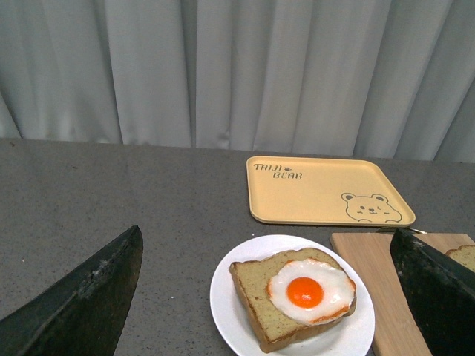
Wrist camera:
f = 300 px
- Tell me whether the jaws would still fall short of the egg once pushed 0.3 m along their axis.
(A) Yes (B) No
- (B) No
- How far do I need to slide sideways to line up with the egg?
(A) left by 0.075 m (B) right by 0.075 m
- (B) right by 0.075 m
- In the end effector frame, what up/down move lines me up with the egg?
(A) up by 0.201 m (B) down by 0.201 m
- (B) down by 0.201 m
